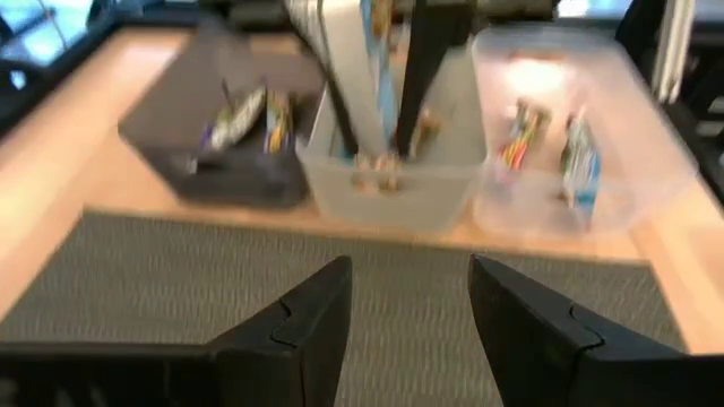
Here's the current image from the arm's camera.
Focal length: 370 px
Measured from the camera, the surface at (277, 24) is 0.215m away.
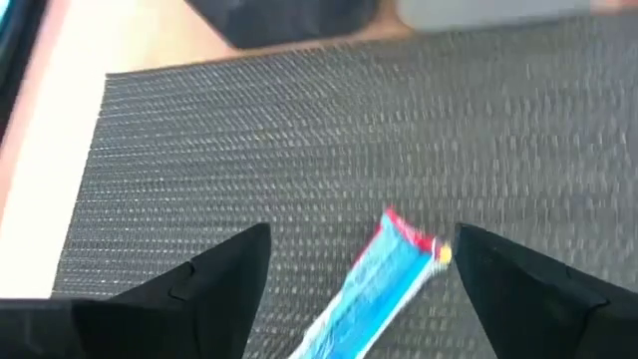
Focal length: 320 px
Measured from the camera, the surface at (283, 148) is 0.213m away.
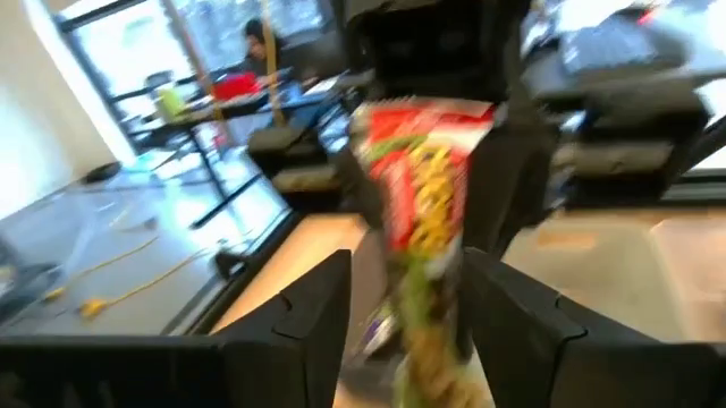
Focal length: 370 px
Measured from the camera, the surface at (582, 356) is 0.056m away.
